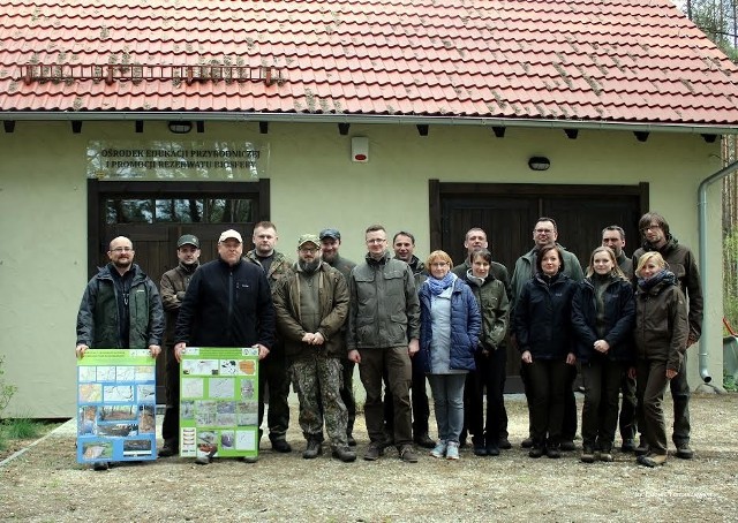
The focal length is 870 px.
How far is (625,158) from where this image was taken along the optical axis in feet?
33.7

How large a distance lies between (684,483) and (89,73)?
23.6ft

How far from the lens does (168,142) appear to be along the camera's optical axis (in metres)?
9.36

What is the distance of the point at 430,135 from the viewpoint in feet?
32.3

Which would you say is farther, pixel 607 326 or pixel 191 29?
pixel 191 29

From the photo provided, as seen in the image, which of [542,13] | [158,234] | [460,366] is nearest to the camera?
[460,366]

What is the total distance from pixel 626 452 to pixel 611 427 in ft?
1.54

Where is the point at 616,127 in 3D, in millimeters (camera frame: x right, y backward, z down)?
(2742, -9625, -1490)

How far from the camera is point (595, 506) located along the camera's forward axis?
5316 millimetres

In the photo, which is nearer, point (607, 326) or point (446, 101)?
point (607, 326)

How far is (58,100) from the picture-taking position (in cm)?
885

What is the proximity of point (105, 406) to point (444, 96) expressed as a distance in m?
5.17

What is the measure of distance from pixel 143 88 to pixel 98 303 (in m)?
3.49

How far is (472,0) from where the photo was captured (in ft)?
39.5

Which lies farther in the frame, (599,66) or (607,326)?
(599,66)

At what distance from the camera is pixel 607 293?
21.7ft

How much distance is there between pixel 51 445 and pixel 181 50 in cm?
482

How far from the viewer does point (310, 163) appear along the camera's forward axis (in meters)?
9.61

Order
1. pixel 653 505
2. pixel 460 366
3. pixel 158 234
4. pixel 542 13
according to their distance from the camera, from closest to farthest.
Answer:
pixel 653 505 < pixel 460 366 < pixel 158 234 < pixel 542 13

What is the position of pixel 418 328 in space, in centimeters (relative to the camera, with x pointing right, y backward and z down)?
(38, -669, 52)

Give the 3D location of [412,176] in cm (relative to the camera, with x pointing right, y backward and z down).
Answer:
(49, -980, -96)

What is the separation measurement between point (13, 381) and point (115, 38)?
4.12 meters

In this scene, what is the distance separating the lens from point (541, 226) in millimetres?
7039
